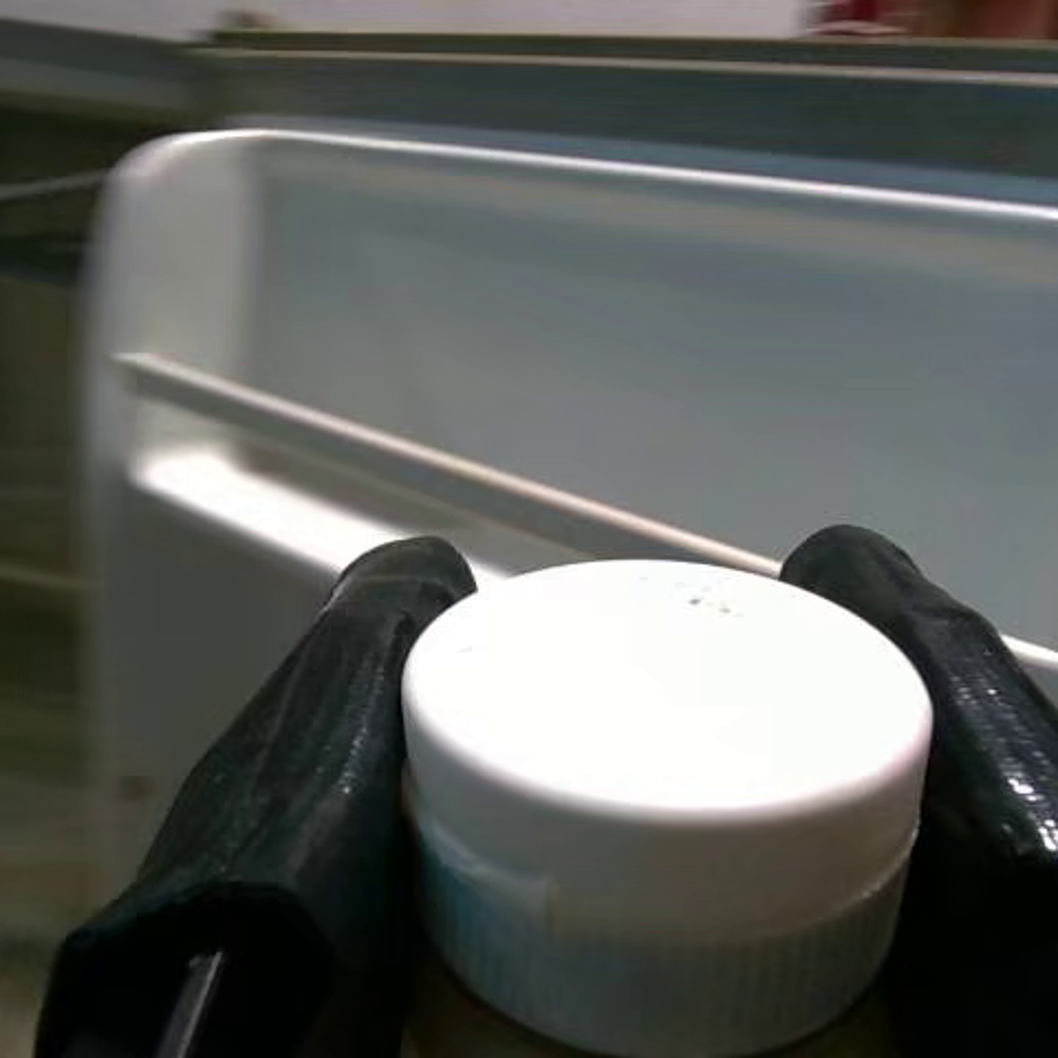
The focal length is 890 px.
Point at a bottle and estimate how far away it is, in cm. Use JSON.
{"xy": [668, 772], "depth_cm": 5.6}
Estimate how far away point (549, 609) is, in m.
0.073
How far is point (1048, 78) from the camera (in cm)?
23.5
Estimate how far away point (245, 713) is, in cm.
6.6
